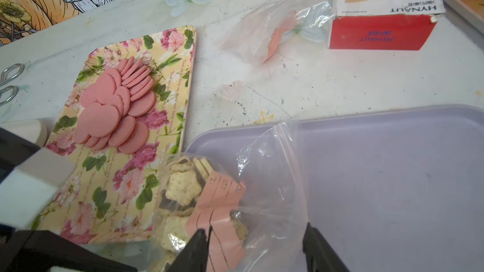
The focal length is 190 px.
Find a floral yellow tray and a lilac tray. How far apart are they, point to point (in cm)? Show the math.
Floral yellow tray: pixel (100, 208), depth ≈ 22.5 cm
Lilac tray: pixel (426, 178), depth ≈ 17.2 cm
Offset across the image ≈ 33.5 cm
Depth offset = 22.5 - 17.2 = 5.3 cm
Distance = √(offset across the image² + depth offset²) = √(33.5² + 5.3²) = 33.9 cm
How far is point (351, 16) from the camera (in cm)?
22.1
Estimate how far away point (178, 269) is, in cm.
6.7
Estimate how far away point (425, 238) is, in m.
0.155
